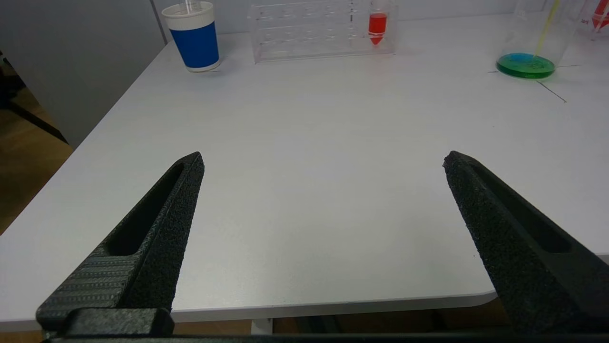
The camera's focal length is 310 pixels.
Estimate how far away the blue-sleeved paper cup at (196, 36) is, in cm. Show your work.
Real span ≈ 6.6 cm
Edges: (174, 39), (216, 34)
Span in pixels = √((216 - 174)² + (39 - 34)²) = 42 px
Depth = focal length × real span / span in pixels = 310 × 6.6 / 42 = 48.7 cm
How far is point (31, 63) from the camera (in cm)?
77.7
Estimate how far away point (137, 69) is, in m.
0.78
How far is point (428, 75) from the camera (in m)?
0.46
